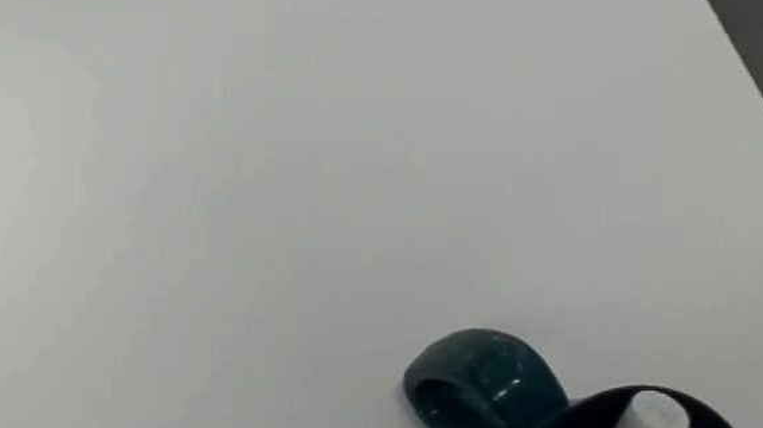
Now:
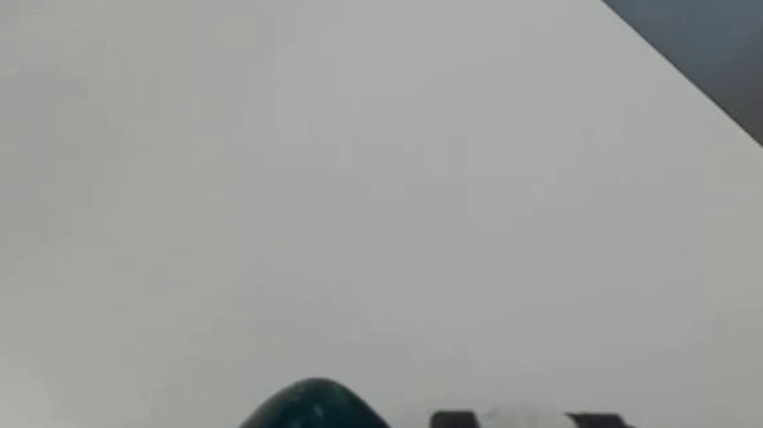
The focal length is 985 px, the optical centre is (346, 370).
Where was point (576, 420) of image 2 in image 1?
[684, 408]
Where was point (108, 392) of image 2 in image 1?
[317, 279]
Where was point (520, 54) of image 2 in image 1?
[628, 30]
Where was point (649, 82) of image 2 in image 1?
[715, 68]
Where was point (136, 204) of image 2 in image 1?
[342, 129]
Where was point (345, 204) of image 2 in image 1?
[488, 147]
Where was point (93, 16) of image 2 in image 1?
out of view
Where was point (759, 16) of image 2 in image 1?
out of view
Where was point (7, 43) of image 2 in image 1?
out of view
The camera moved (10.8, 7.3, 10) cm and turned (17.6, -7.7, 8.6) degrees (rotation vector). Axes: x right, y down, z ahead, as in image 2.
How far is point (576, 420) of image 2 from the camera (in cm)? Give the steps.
Match in image 1: (684, 408)
Lens distortion: small
With the camera's turn undone = (684, 408) rotated by (-17.6, 7.7, -8.6) degrees = (891, 666)
Shift in x = 891 - 576 = 315 px
Pixels from centre = 891 - 346 = 545 px
Depth = (focal length * move right - pixels from centre * move ahead) / shift = (985 * 10.8 - 545 * 10) / 315 = (10638 - 5450) / 315 = 5188 / 315 = 16.5 cm
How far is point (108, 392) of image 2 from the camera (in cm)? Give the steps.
Match in image 1: (317, 279)
Lens distortion: small
With the camera's turn undone = (317, 279) rotated by (-17.6, 7.7, -8.6) degrees = (461, 580)
Shift in x = 461 - 108 = 353 px
Pixels from centre = 461 - 346 = 115 px
Depth = (focal length * move right - pixels from centre * move ahead) / shift = (985 * 10.8 - 115 * 10) / 353 = (10638 - 1150) / 353 = 9488 / 353 = 26.9 cm
